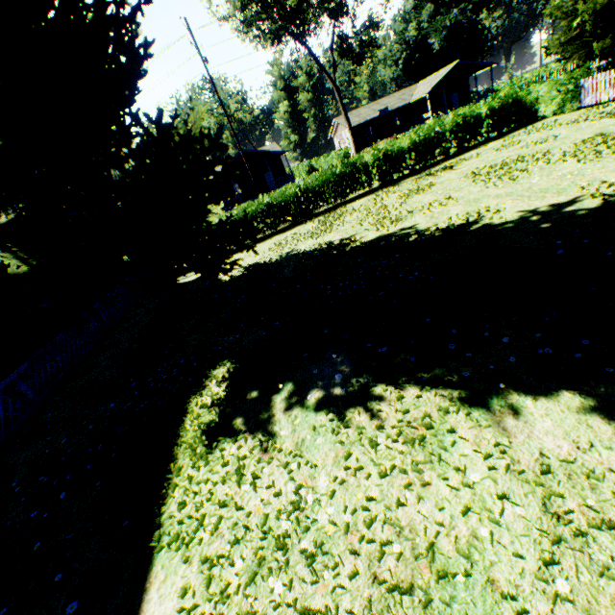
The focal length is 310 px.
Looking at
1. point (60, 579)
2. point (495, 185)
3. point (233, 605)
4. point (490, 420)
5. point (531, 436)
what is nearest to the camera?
point (233, 605)

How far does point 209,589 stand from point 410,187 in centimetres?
1594

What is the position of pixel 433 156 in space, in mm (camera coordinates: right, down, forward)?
(7480, -8959, 18203)

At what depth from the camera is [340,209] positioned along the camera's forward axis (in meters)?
17.0

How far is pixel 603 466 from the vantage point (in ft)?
8.46

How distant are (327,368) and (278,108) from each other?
85.5m

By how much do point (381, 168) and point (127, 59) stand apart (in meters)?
13.5

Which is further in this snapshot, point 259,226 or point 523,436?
point 259,226

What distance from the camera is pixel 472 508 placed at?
267cm

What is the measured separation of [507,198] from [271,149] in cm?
4355

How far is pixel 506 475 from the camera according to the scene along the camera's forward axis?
279cm

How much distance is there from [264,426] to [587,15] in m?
28.8

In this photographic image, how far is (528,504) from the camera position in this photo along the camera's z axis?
8.34ft

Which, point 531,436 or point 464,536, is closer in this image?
point 464,536

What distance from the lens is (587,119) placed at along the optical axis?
1345 centimetres

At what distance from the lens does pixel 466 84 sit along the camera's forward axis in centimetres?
4856

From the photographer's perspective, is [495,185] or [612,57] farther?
[612,57]

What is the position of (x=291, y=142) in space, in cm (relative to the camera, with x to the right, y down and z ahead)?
(-396, -4120, 7688)

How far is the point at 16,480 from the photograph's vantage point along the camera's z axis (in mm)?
5625

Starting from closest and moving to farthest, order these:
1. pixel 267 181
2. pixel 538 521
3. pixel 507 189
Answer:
pixel 538 521 → pixel 507 189 → pixel 267 181

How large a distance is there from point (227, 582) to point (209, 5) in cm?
4364

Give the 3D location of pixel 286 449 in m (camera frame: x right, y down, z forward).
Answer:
(-0.27, 1.82, 3.95)

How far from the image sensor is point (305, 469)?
3613 mm
